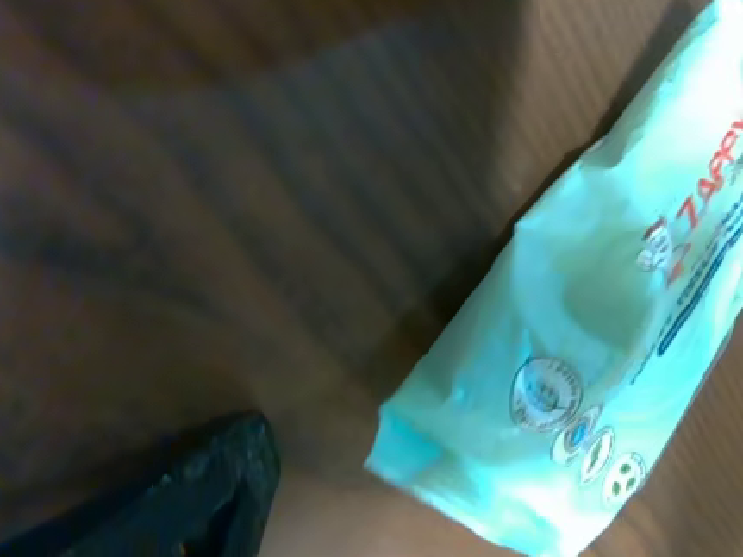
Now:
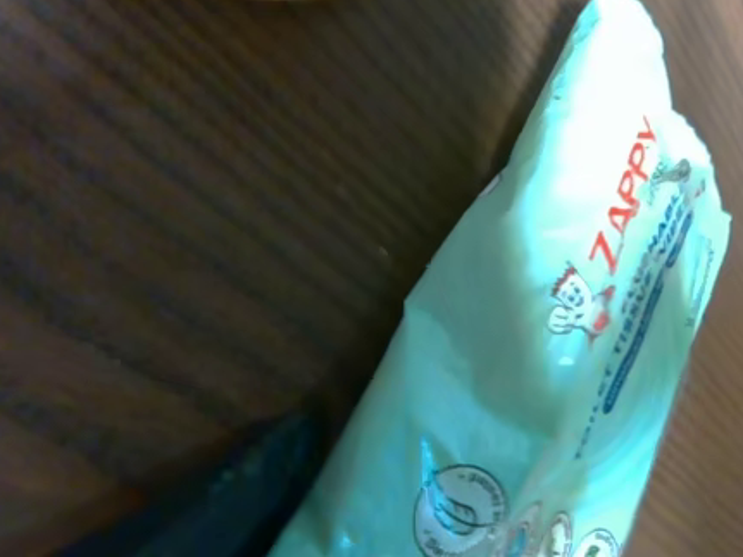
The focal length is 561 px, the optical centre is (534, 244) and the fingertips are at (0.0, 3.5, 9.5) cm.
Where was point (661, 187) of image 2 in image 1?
[742, 171]
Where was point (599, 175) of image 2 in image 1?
[695, 149]
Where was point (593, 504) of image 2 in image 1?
[634, 428]
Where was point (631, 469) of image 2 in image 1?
[668, 412]
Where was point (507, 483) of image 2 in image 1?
[584, 380]
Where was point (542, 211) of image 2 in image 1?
[645, 169]
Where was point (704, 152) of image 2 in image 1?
out of view
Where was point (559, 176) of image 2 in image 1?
[663, 144]
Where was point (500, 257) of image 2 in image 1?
[604, 201]
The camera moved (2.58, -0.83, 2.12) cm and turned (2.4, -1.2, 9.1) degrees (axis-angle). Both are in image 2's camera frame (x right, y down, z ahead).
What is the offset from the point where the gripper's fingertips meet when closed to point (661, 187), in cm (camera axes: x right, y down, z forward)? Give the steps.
In image 1: (742, 171)
Lens distortion: small
With the camera's turn undone = (742, 171) rotated by (-2.4, 1.2, -9.1) degrees = (742, 161)
Parallax in x = 742 - 661 = 81 px
Pixels from centre = 742 - 534 = 208 px
Depth = (focal length · move right - pixels from centre · move ahead) / parallax = (561 · 2.58 - 208 · 2.12) / 81 = (1447.38 - 440.96) / 81 = 1006.42 / 81 = 12.4 cm
Right of the camera = (x - centre x) · depth / focal length = (661 - 534) · 12.4 / 561 = 2.8 cm
Down from the camera = (y - centre y) · depth / focal length = (187 - 244) · 12.4 / 561 = -1.3 cm
From the fingertips = (right, down, depth) - fingertips = (2.8, -1.3, 12.4) - (0.0, 3.5, 9.5) = (2.8, -4.8, 2.9) cm
Between the fingers? no
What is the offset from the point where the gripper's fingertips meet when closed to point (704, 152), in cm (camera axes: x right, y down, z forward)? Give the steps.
In image 1: out of view, so can't triangulate
Depth by eye ≈ 13.4 cm
Right of the camera = (x - centre x) · depth / focal length = (704 - 534) · 13.4 / 561 = 4.1 cm
Down from the camera = (y - centre y) · depth / focal length = (152 - 244) · 13.4 / 561 = -2.2 cm
From the fingertips = (right, down, depth) - fingertips = (4.1, -2.2, 13.4) - (0.0, 3.5, 9.5) = (4.1, -5.7, 3.9) cm
Between the fingers? no
